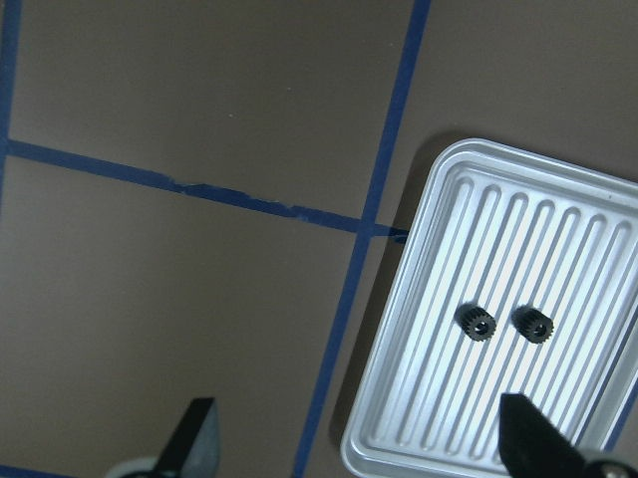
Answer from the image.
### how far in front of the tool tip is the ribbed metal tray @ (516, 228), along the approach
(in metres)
Approximately 0.165 metres.

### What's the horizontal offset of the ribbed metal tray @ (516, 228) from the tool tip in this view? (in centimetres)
12.2 centimetres right.

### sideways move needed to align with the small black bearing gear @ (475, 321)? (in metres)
0.093 metres right.

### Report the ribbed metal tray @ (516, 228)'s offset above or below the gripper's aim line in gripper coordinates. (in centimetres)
4.7 centimetres up.

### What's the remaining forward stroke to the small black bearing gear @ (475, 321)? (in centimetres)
Approximately 15.8 centimetres.

